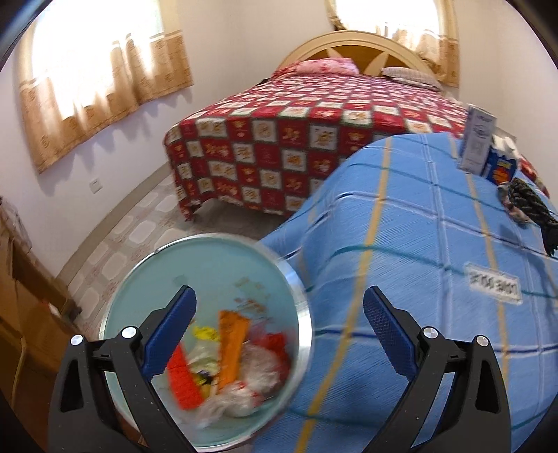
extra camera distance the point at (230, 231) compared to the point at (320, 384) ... 970 mm
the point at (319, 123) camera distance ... 579 mm
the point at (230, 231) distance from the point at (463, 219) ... 1029 mm
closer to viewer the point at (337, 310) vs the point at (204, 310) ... the point at (337, 310)
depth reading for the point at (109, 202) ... 1231 mm
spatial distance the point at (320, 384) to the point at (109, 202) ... 1730 mm
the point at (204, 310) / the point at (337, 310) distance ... 222 mm
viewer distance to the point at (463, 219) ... 199 mm
